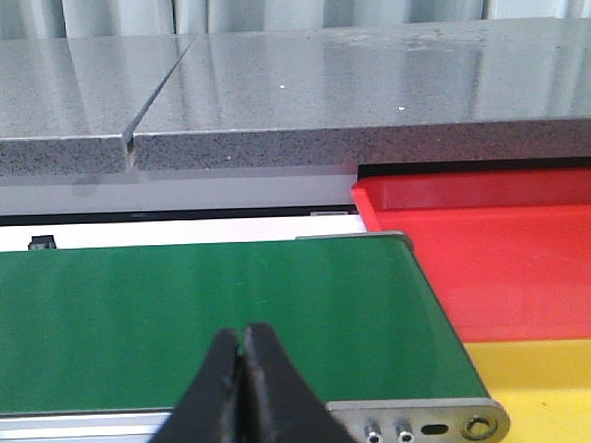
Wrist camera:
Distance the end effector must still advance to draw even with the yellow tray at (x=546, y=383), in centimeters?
19 centimeters forward.
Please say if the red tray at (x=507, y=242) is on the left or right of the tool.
Going by the photo, right.
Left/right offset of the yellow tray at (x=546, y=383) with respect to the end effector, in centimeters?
Should be 18 centimeters to the right.
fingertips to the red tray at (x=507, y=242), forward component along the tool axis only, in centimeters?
Around 36 centimeters to go.
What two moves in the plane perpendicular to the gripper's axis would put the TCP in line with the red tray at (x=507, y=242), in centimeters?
The gripper should go 23 centimeters to the right and 12 centimeters down.
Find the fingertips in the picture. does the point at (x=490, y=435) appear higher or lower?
In the picture, the point at (x=490, y=435) appears lower than the fingertips.
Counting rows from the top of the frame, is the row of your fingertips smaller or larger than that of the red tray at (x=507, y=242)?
The row number is larger for the fingertips.
